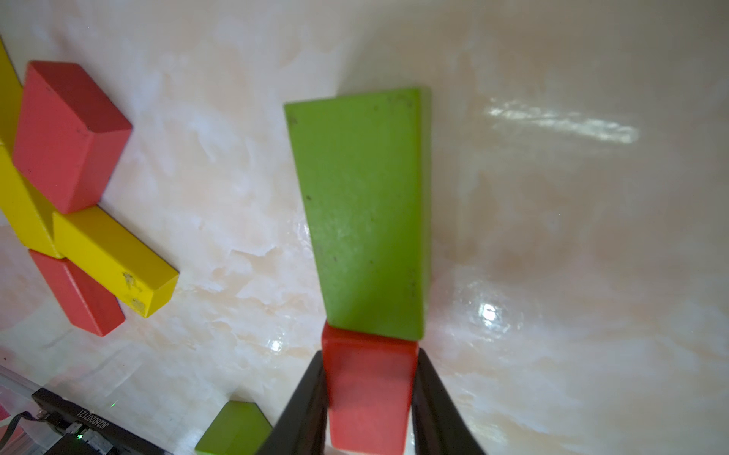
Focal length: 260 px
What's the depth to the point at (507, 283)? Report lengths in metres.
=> 0.093
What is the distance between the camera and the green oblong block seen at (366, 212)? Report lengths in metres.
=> 0.063
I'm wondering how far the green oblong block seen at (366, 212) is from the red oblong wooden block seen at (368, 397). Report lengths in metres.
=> 0.062
